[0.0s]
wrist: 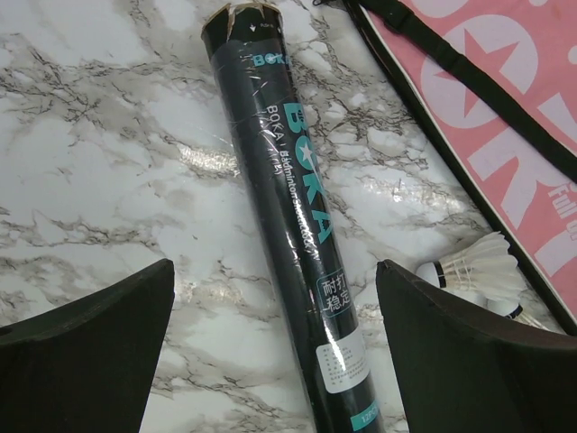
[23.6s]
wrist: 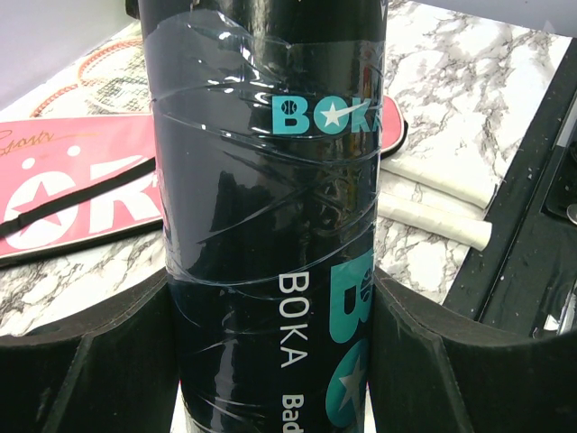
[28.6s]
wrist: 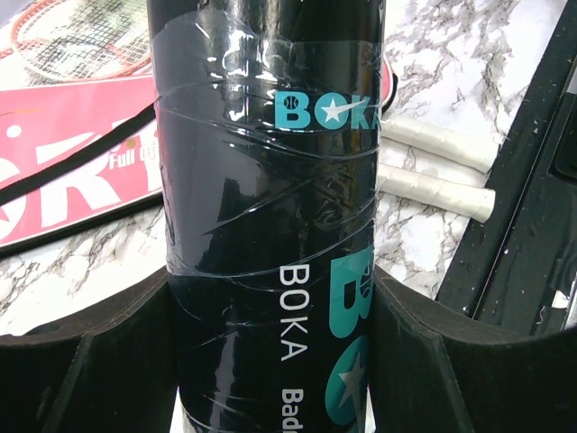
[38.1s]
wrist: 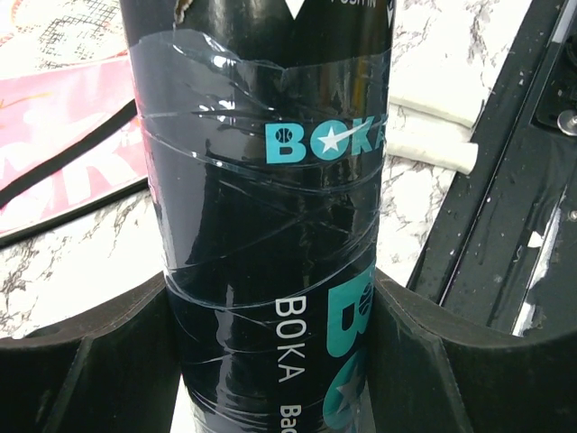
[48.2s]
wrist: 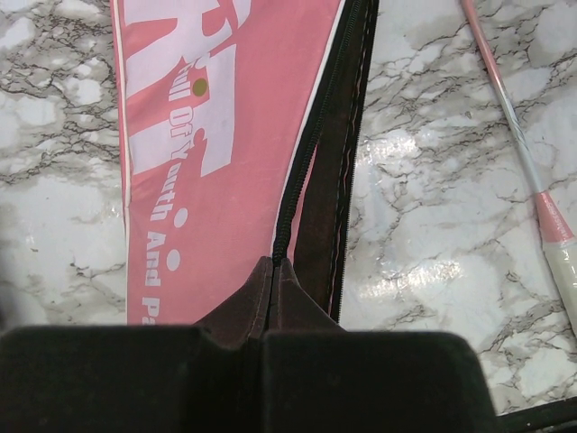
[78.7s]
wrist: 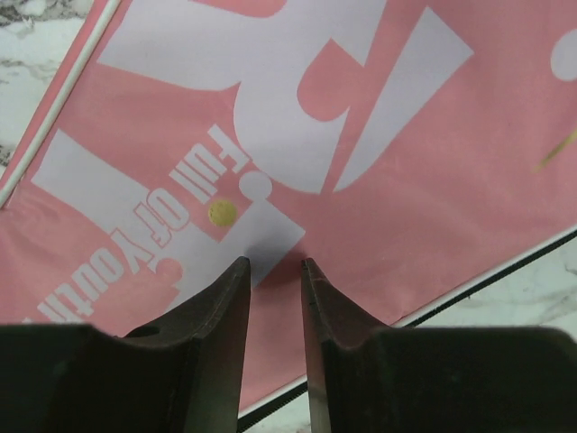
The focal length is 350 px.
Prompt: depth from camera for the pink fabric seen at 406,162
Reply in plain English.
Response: Measured from the camera, the pink fabric seen at 406,162 is 14.5 cm away.

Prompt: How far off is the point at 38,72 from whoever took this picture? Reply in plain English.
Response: In this image, the depth of the point at 38,72 is roughly 14.2 cm.

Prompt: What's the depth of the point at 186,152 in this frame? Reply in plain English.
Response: Looking through the camera, the point at 186,152 is about 15.3 cm away.

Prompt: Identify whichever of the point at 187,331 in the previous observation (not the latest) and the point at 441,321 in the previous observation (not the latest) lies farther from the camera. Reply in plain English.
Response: Between the point at 441,321 in the previous observation (not the latest) and the point at 187,331 in the previous observation (not the latest), the one that lies farther from the camera is the point at 441,321 in the previous observation (not the latest).

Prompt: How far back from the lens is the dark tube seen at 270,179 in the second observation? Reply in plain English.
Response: In camera coordinates, the dark tube seen at 270,179 in the second observation has a depth of 7.9 cm.

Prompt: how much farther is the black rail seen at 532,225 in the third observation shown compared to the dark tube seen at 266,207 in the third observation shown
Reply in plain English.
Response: The depth gap between the dark tube seen at 266,207 in the third observation shown and the farther black rail seen at 532,225 in the third observation shown is 24.2 cm.

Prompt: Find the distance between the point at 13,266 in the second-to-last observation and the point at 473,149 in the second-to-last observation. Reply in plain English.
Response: As the crow flies, the point at 13,266 in the second-to-last observation to the point at 473,149 in the second-to-last observation is 41.0 cm.

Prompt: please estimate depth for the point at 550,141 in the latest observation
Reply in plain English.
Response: The estimated depth of the point at 550,141 in the latest observation from the camera is 14.3 cm.

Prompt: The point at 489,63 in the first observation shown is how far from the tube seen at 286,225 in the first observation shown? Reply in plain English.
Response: The real-world distance between the tube seen at 286,225 in the first observation shown and the point at 489,63 in the first observation shown is approximately 23.7 cm.

